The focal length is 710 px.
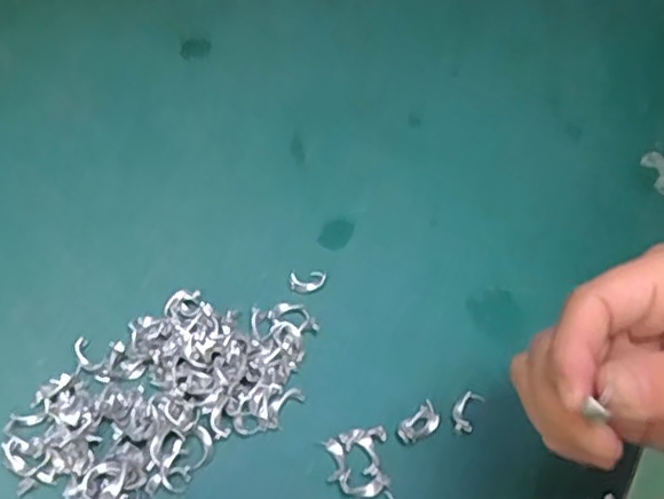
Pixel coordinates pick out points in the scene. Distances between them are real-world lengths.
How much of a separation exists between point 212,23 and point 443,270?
0.791 ft

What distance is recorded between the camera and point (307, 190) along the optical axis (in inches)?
15.91

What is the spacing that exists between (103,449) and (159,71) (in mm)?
247

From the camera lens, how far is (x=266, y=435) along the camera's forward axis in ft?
1.03

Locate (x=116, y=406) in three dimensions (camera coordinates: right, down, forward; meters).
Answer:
(-0.094, 0.069, 0.312)

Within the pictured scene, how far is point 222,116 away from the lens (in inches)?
17.03

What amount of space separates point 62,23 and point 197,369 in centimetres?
28.0

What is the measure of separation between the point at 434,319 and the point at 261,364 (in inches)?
3.56

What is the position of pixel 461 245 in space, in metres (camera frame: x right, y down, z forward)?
(0.071, -0.002, 0.388)

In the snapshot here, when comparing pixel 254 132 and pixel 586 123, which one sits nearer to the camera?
pixel 254 132

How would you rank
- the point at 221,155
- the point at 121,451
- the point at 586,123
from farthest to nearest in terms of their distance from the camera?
the point at 586,123
the point at 221,155
the point at 121,451

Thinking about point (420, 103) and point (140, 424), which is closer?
point (140, 424)

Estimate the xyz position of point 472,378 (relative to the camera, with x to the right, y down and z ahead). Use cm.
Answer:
(6.6, 6.1, 33.6)

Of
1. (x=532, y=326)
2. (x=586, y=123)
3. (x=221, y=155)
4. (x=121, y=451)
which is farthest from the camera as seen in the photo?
(x=586, y=123)

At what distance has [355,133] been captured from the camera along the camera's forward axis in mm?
433

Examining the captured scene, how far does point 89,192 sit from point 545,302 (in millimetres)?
253

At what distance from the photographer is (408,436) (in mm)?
315

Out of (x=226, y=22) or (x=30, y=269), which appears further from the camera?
(x=226, y=22)

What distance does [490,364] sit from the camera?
341mm

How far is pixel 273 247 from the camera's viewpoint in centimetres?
37.4

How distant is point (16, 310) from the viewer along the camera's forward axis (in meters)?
0.35

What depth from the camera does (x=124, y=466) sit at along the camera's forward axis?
0.30 meters

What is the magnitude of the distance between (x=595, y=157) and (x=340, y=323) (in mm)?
208
